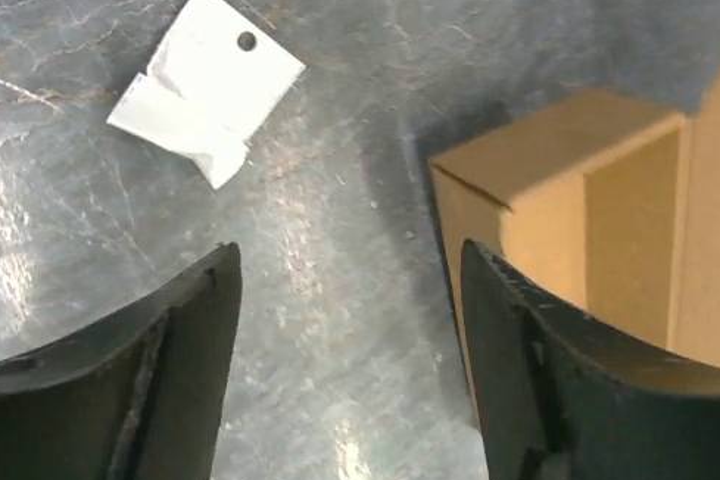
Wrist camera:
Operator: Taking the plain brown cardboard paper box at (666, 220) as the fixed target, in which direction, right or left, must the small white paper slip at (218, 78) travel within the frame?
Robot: Right.
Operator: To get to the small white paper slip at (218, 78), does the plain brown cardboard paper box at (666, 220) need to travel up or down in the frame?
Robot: Up.
